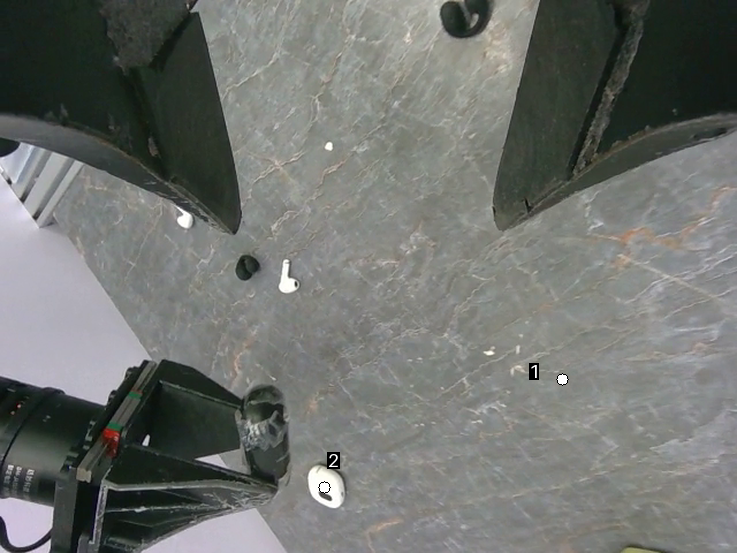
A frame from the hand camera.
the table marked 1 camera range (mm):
332
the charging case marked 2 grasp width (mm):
46
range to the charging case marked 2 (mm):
525
